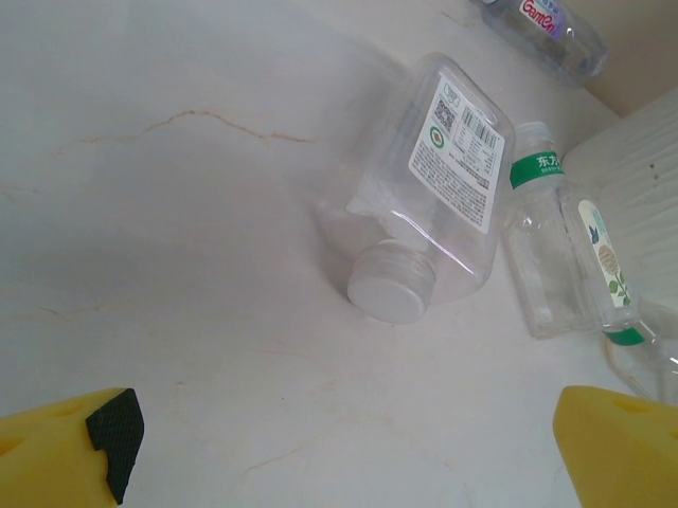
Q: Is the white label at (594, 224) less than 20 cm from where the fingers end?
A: No.
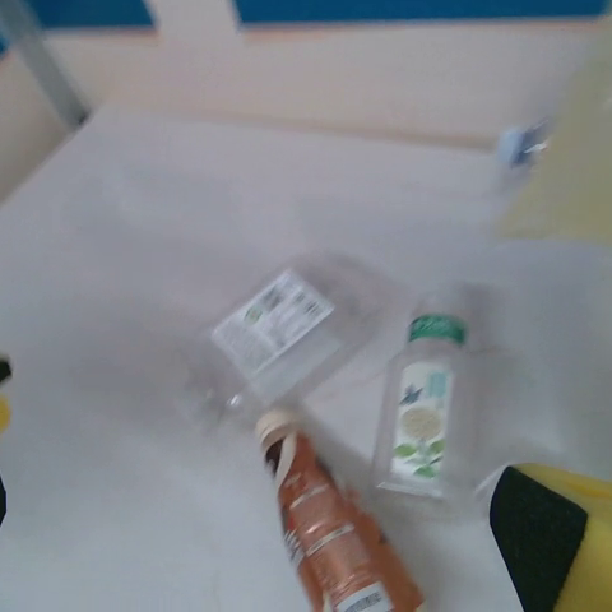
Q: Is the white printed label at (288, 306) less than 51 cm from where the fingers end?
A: Yes.
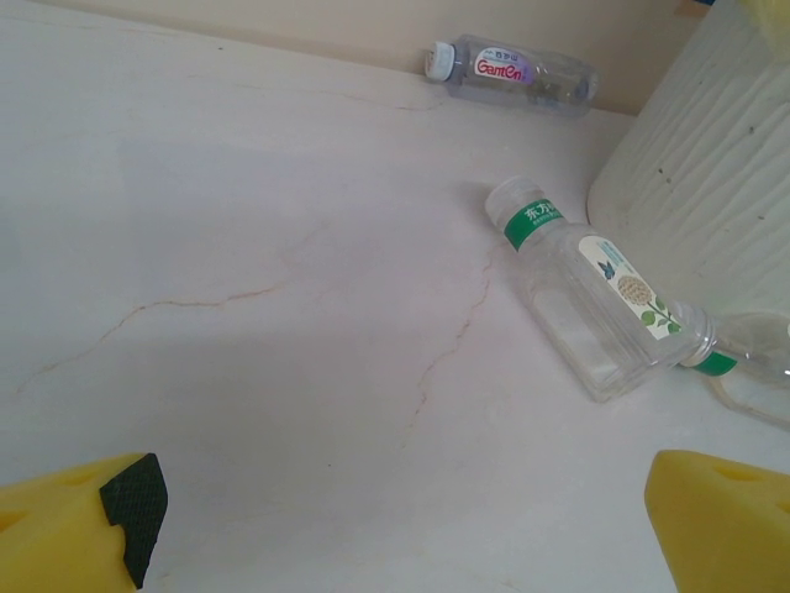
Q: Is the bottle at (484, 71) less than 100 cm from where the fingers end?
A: Yes.
